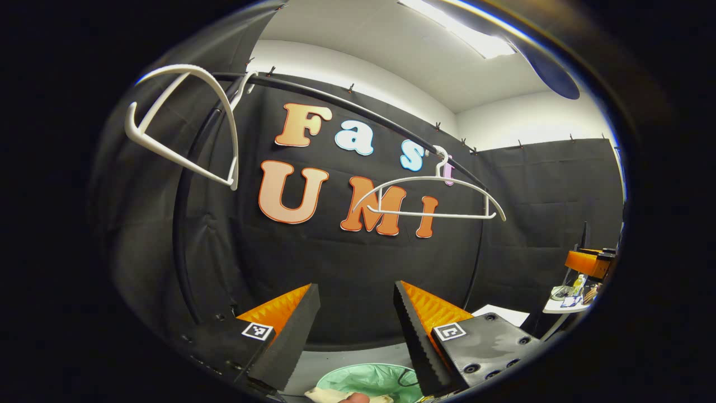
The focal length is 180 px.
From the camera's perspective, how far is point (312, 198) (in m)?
0.817

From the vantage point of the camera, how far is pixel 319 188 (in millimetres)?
837

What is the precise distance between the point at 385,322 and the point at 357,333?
192mm

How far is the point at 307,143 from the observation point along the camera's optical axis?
2.746 feet

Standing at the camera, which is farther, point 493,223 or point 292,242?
point 493,223

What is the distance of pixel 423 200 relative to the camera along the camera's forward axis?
103.5 centimetres

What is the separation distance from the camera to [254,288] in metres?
0.700

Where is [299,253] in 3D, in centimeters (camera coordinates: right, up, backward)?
(-27.4, -26.8, -78.2)

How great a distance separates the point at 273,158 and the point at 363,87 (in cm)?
155.2

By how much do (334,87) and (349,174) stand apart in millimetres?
716

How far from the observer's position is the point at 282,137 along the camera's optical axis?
784 mm

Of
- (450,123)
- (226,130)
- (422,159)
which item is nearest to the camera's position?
(226,130)

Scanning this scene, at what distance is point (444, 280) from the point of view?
102.1 centimetres

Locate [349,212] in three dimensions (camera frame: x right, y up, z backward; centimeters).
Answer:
(-3.9, -4.9, -87.8)

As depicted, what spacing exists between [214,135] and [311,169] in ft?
1.840

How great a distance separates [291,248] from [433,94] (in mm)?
2925

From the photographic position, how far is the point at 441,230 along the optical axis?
104.1 centimetres

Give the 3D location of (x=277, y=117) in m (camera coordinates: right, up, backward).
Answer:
(-0.428, 0.524, -0.784)

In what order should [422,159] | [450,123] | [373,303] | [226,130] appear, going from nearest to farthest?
[226,130] → [373,303] → [422,159] → [450,123]

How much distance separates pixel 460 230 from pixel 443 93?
2389 millimetres

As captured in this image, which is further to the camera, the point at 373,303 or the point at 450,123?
the point at 450,123

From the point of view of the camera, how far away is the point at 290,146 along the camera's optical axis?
0.806 meters

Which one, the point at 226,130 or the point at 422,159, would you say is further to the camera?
the point at 422,159
